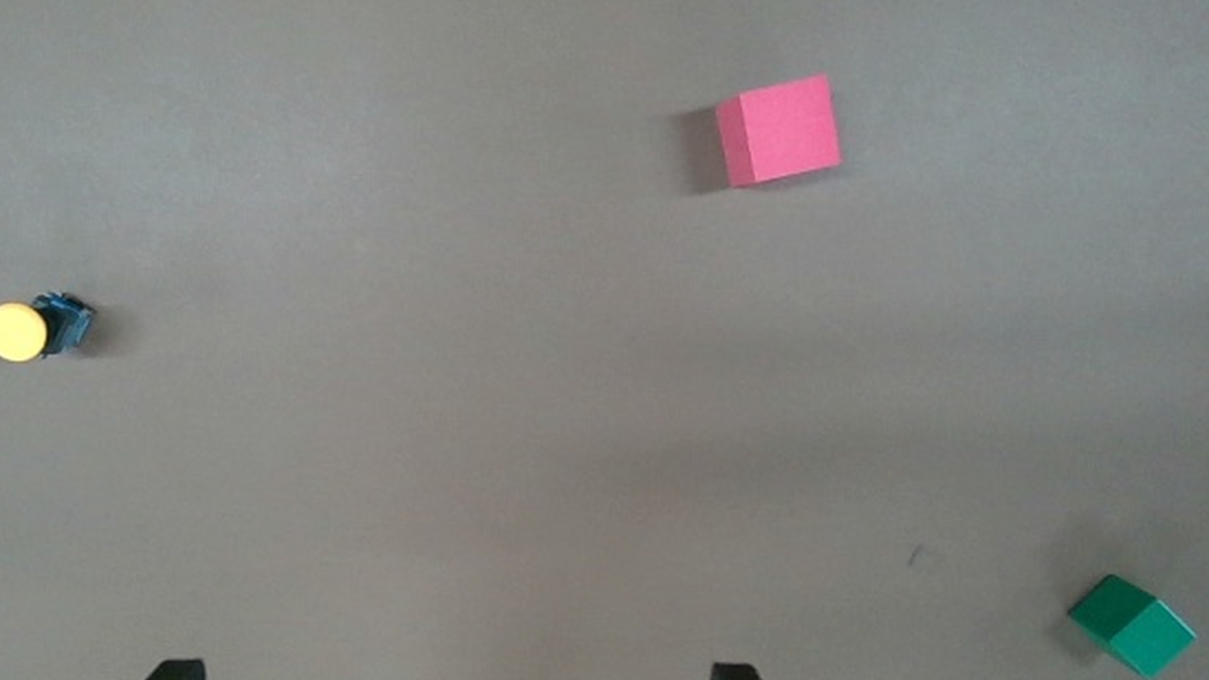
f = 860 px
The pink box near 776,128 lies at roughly 22.2in from the camera.
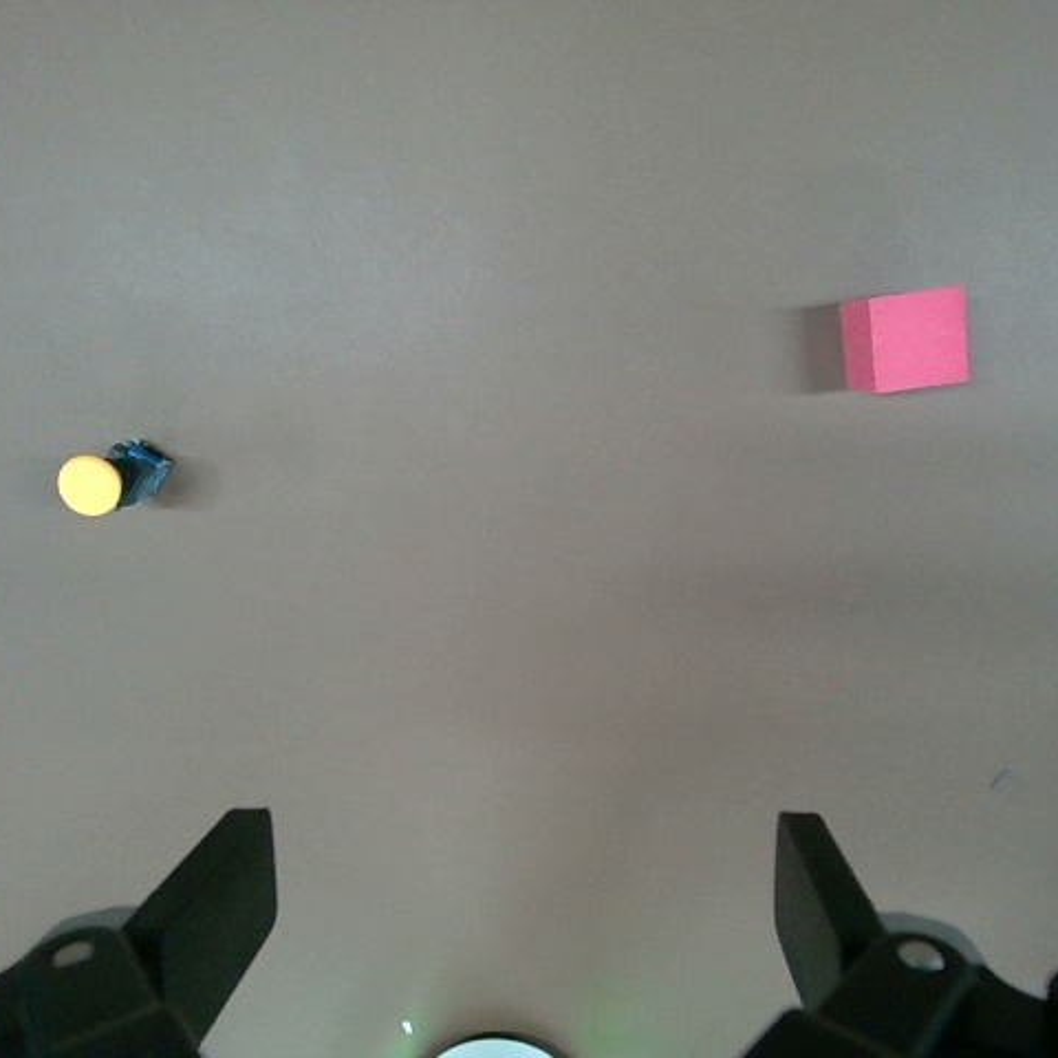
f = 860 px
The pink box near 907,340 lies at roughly 20.9in from the camera.
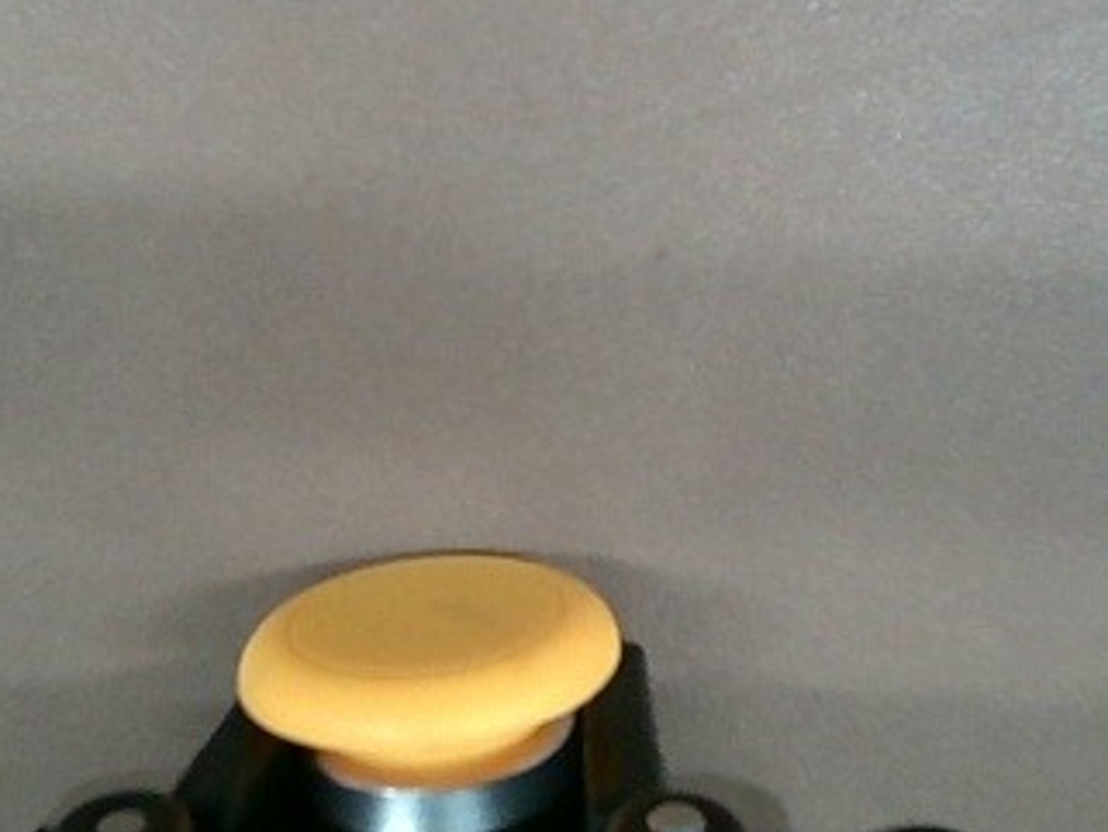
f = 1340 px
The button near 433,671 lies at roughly 5.0in from the camera.
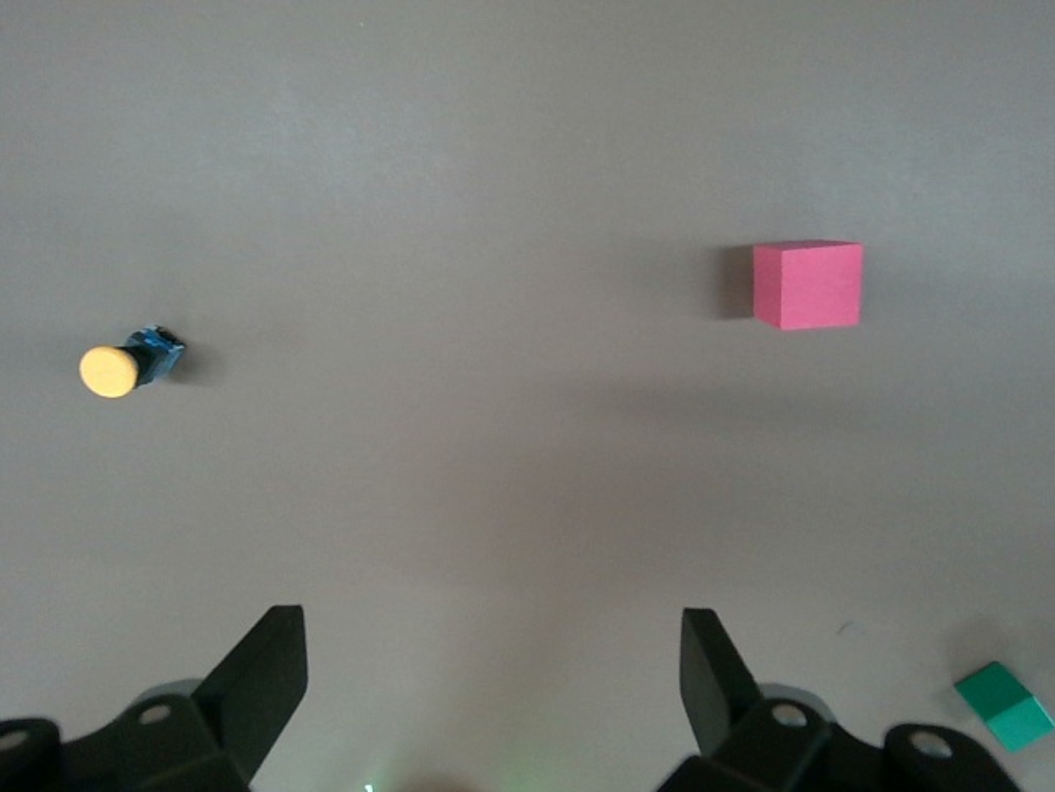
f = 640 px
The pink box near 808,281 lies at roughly 18.4in from the camera.
